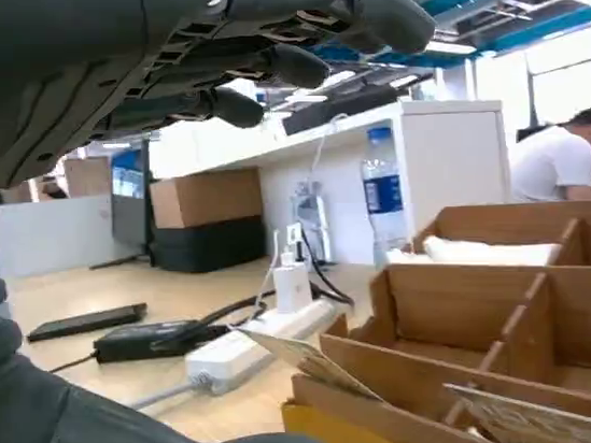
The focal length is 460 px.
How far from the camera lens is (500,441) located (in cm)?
15.7

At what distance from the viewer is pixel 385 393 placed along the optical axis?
0.737ft

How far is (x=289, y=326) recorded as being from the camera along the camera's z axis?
467mm

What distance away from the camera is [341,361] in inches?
9.74

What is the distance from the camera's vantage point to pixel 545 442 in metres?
0.132

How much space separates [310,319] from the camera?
49.2cm

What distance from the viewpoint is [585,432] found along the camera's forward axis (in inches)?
4.36

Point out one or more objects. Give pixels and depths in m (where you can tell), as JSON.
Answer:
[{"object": "power strip", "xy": [254, 349]}, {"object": "card", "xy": [570, 437], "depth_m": 0.118}]

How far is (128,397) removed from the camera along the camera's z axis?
41.9 cm
